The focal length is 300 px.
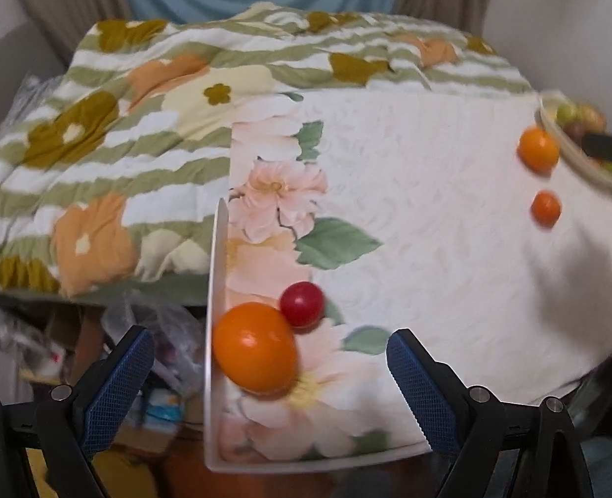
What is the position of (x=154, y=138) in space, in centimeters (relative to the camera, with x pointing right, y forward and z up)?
(-34.4, 60.5, 25.6)

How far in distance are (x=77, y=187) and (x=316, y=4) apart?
1.388m

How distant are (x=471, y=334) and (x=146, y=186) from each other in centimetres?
58.5

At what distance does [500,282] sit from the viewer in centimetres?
22.7

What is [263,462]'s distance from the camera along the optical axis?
153 mm

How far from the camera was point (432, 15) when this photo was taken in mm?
1103

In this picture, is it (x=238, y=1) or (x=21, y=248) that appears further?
(x=238, y=1)

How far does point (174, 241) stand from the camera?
497 millimetres

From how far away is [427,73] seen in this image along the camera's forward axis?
2.505ft

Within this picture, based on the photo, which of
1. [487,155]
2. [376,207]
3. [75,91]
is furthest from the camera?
[75,91]

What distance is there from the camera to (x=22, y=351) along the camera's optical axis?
0.669 meters

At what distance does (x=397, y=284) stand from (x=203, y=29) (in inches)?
35.29

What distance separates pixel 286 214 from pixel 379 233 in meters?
0.081

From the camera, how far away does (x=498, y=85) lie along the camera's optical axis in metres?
0.728

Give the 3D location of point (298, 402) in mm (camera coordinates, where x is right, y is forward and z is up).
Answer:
(-3, 187, -103)

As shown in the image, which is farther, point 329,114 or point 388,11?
point 388,11

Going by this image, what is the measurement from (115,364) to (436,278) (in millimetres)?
228

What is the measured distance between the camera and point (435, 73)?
0.764 m

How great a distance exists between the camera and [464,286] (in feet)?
0.747

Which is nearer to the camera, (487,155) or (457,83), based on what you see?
(487,155)

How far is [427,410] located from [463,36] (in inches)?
54.38

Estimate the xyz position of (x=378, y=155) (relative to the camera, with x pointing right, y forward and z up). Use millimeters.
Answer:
(77, 301, 96)

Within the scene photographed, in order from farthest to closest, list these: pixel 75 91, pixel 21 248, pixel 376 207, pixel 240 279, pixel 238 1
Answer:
pixel 238 1 → pixel 75 91 → pixel 21 248 → pixel 376 207 → pixel 240 279
